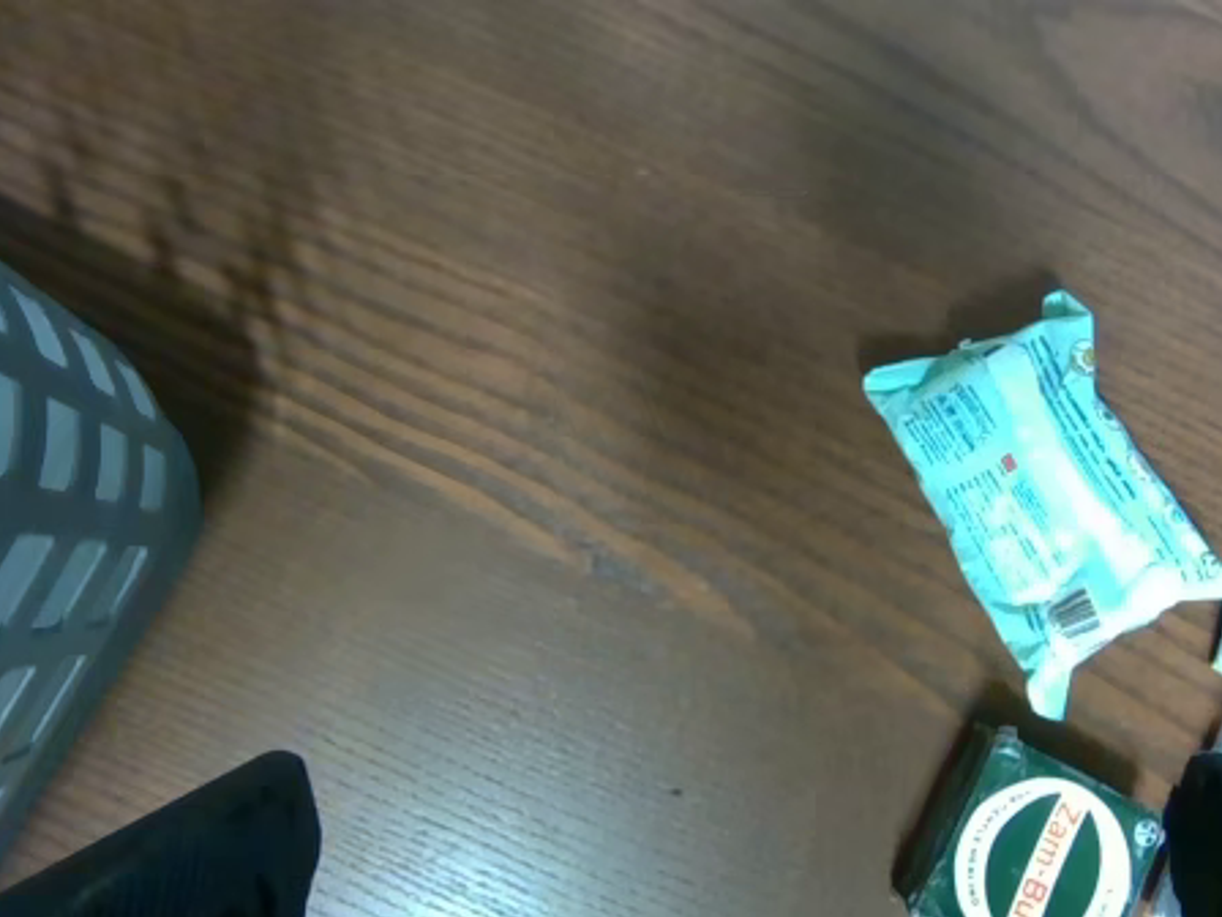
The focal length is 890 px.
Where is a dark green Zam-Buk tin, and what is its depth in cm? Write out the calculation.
Position in the image: (1021, 877)
Edges: (931, 809), (1133, 911)
Span in pixels = √((1133 − 931)² + (911 − 809)²) = 226 px
Real span ≈ 6.7 cm
Depth = focal length × real span / span in pixels = 890 × 6.7 / 226 = 26.4 cm
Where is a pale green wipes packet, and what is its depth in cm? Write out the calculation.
Position in the image: (1084, 555)
Edges: (978, 342), (1130, 629)
Span in pixels = √((1130 − 978)² + (629 − 342)²) = 325 px
Real span ≈ 10.0 cm
Depth = focal length × real span / span in pixels = 890 × 10.0 / 325 = 27.4 cm
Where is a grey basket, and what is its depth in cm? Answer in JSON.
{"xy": [28, 500], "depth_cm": 17.9}
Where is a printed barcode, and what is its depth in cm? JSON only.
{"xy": [1070, 612], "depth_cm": 27.3}
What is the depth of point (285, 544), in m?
0.284
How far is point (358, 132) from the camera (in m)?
0.305
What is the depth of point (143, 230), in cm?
29.3
